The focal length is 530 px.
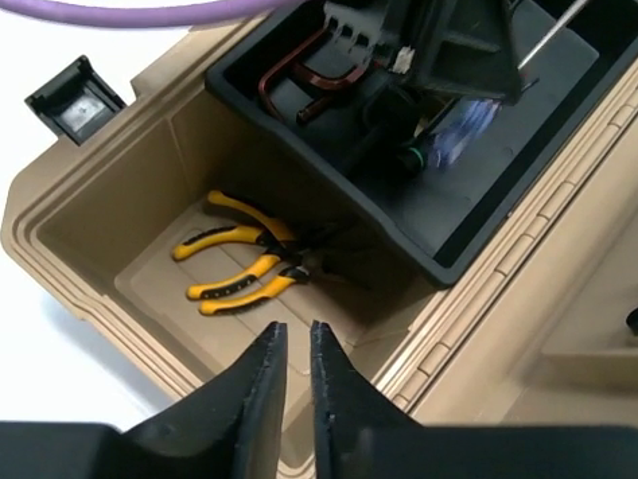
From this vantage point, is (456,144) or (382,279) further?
(382,279)

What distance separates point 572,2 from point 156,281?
410 millimetres

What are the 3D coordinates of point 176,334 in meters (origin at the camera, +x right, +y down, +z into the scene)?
(-0.121, 0.081, 0.444)

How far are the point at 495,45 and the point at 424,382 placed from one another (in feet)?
0.591

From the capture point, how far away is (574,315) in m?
0.256

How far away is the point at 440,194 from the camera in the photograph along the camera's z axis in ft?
1.261

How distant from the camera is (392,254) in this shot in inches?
19.16

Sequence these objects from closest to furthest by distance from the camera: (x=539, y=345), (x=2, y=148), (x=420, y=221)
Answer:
(x=539, y=345), (x=420, y=221), (x=2, y=148)

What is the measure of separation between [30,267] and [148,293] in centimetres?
16.9

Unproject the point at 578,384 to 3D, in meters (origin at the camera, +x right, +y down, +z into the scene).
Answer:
(0.121, 0.068, 0.241)

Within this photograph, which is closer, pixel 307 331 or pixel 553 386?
pixel 553 386

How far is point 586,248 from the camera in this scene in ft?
1.034

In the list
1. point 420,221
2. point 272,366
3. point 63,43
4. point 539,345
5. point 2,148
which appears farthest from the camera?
point 63,43

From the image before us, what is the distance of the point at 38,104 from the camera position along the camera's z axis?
34.1 cm

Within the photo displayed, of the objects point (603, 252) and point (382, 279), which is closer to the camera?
point (603, 252)

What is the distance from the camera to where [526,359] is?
28.9 cm

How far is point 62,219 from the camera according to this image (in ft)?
1.045

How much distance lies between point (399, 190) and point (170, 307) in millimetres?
221

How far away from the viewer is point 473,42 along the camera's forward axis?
0.843 ft

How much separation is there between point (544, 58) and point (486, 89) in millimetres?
188

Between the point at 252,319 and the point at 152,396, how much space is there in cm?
10.5

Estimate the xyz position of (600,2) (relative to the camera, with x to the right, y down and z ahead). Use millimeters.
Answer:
(216, -182, 413)

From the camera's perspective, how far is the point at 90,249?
1.230 ft
